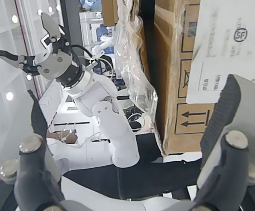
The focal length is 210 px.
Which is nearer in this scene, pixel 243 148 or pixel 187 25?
pixel 243 148

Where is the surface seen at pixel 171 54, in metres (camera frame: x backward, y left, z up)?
(-0.146, -0.032, 0.034)

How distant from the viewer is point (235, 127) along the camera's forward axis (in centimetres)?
7.9

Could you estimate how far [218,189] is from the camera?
66 mm

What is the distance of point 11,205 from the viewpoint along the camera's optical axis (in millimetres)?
83

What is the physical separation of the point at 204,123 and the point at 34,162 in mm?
143

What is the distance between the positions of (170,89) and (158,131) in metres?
0.062

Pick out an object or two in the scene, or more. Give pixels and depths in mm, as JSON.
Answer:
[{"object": "white shipping label", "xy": [249, 9], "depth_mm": 127}]

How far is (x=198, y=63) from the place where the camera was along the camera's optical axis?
149 mm

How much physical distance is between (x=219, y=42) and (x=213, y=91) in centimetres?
4.1

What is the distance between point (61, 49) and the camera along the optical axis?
0.415 meters

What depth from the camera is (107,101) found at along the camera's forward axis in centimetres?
52.3

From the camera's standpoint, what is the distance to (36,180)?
0.073 metres

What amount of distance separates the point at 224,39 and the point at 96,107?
0.404m

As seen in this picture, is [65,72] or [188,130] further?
[65,72]

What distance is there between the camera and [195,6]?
0.125m

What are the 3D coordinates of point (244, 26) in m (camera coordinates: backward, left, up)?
(-0.134, -0.081, 0.052)

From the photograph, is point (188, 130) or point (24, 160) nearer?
point (24, 160)
